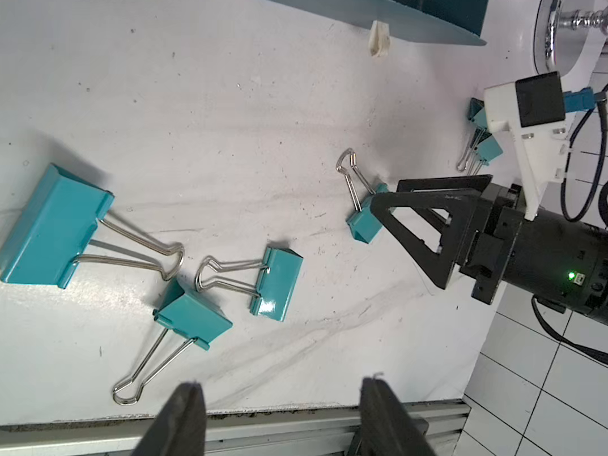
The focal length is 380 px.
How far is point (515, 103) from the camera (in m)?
0.248
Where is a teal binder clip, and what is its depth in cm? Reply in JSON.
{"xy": [187, 316], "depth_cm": 25.1}
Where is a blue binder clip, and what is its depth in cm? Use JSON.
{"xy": [277, 267], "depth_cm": 29.9}
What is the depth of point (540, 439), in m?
0.665
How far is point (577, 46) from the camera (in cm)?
56.8
